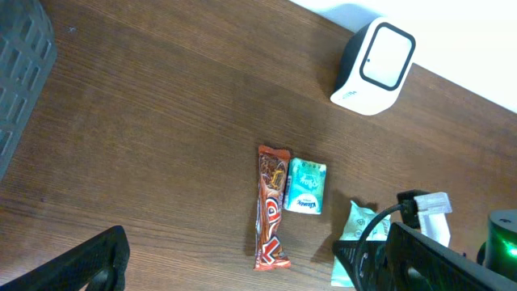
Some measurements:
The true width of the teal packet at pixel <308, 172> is 56 mm.
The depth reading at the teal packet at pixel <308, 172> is 382 mm.
